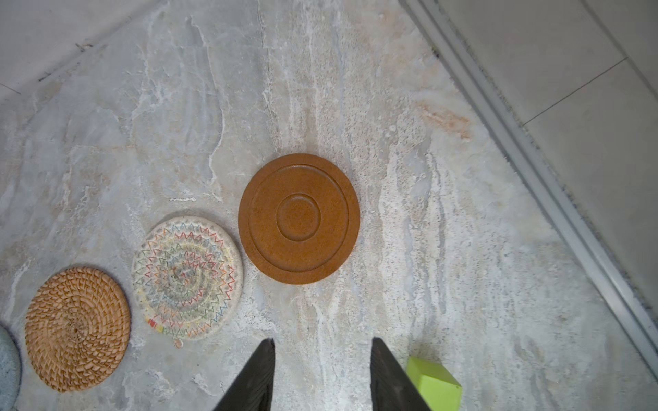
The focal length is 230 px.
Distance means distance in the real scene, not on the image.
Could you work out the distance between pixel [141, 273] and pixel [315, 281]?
16.3 cm
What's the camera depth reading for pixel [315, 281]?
20.0 cm
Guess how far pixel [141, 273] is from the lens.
21.5 cm
